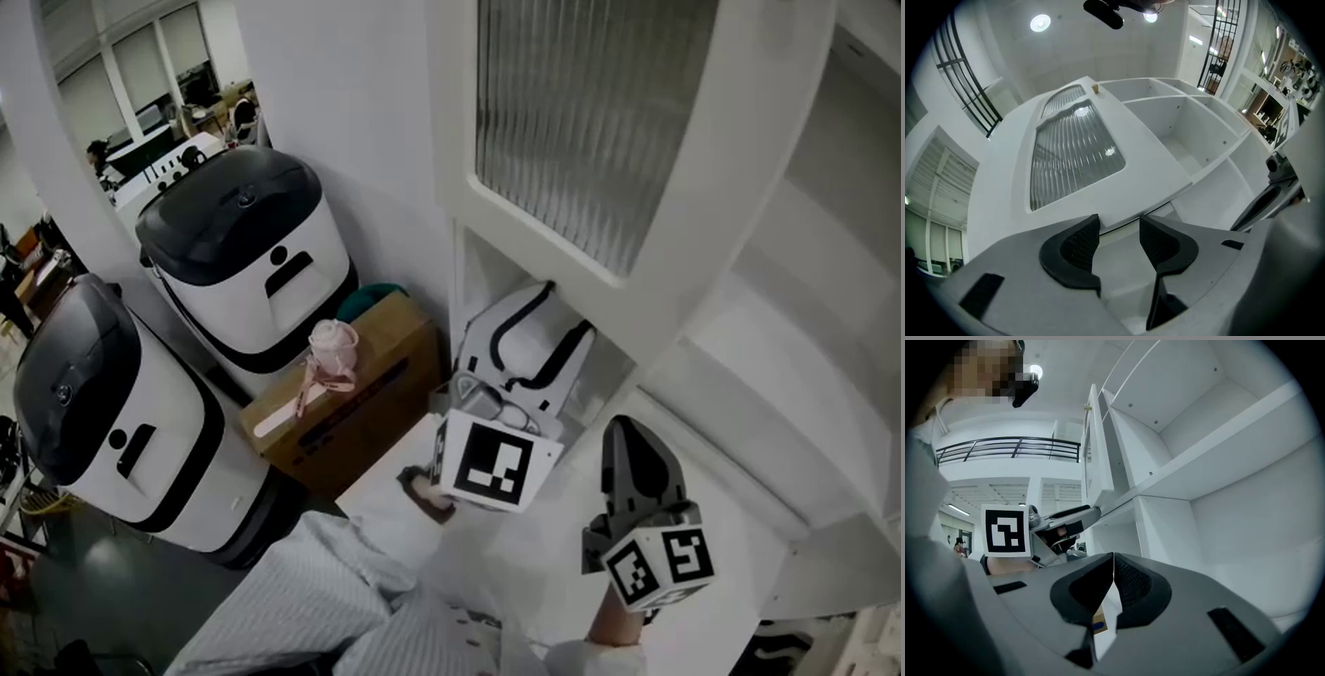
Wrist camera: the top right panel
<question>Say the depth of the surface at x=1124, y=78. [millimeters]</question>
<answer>2288mm</answer>
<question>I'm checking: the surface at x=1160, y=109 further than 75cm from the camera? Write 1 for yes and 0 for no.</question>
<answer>0</answer>
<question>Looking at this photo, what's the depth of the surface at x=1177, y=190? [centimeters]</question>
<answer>9.9cm</answer>
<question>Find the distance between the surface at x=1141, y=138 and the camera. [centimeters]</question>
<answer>12.6cm</answer>
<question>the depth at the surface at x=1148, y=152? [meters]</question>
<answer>0.117m</answer>
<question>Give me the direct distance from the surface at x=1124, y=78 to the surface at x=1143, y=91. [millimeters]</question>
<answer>2708mm</answer>
